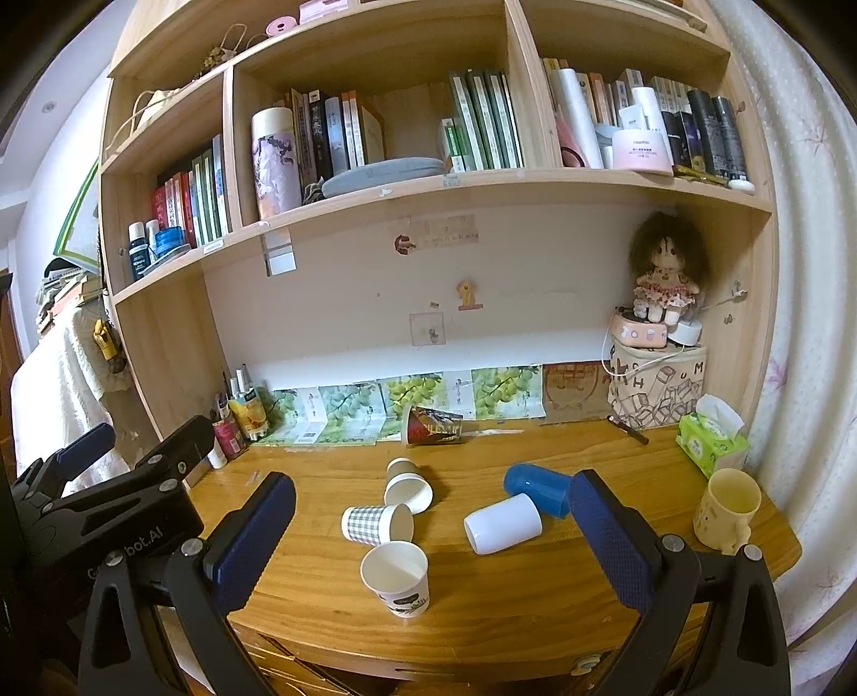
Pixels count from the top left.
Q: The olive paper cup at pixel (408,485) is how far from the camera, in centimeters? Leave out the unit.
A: 47.7
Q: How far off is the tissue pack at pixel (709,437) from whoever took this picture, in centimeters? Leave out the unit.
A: 40.4
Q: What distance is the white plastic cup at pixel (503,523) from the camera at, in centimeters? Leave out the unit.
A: 38.4
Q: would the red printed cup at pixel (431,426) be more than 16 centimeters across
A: no
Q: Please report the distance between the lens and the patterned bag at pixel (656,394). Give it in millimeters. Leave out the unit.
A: 535
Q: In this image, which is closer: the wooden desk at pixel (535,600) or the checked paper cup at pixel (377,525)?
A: wooden desk
